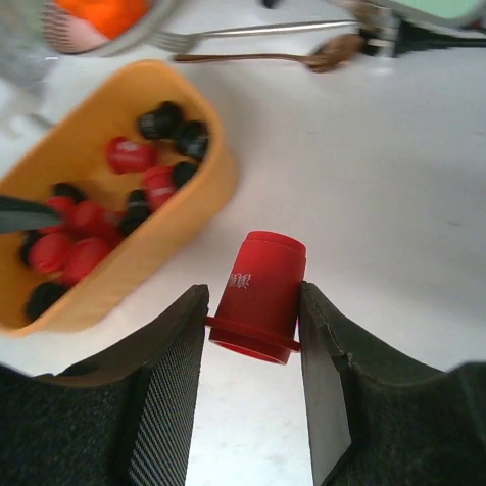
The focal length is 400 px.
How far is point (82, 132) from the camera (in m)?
0.375
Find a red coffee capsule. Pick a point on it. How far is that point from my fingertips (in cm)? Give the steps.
Where the fingertips would meet: pixel (237, 296), depth ~ 14.9 cm
Red coffee capsule: pixel (258, 296), depth ~ 14.0 cm
Forward = object depth - fingertip depth = 14.0 - 14.9 = -0.9 cm
Right of the fingertips ~ 0.8 cm
Down from the fingertips ~ -0.1 cm
Total distance = sqrt(forward**2 + right**2 + down**2) = sqrt((-0.9)**2 + 0.8**2 + (-0.1)**2) = 1.2 cm
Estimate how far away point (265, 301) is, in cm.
14.0
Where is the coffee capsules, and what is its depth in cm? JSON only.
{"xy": [93, 220], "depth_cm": 33.8}
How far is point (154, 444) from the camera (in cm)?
7.2
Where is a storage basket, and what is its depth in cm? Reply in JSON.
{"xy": [184, 220], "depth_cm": 31.0}
